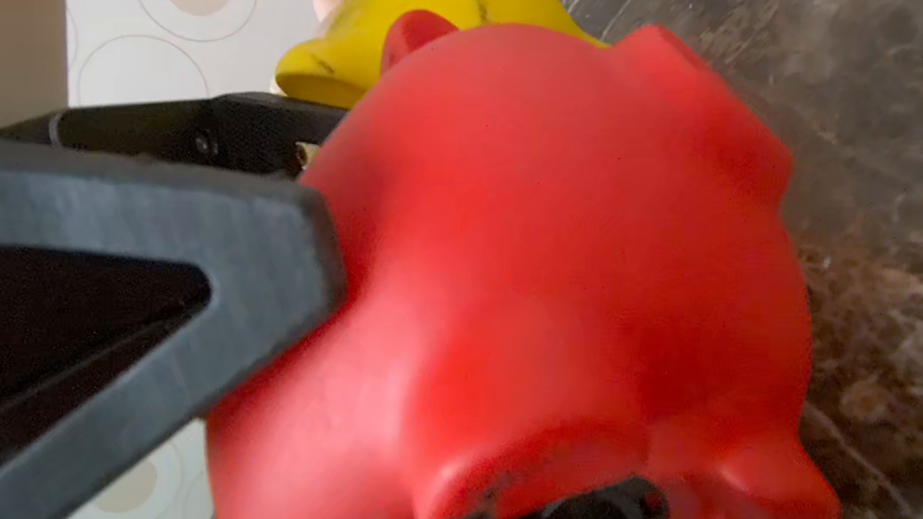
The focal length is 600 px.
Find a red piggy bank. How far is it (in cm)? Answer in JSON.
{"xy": [562, 346], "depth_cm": 7.2}
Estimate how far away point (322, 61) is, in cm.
18.0
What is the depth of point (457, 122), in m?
0.082
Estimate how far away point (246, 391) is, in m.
0.079
